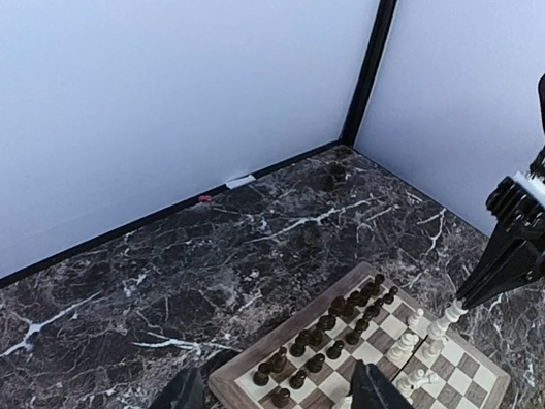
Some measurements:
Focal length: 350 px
How far apart, point to point, are point column 388, row 181 and the board seen at column 465, row 401? Tell me briefly.

503 millimetres

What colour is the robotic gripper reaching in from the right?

Mostly black

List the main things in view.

Chessboard, chess pieces, robotic gripper, marbled surface, pale panels

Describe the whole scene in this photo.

A wooden chessboard with dark and light pieces sits on a dark, marble-patterned surface with pale veins. A black robotic gripper reaches in from the right towards the light pieces, and dark gripper fingers show at the bottom edge. Plain pale walls or panels stand behind the surface.

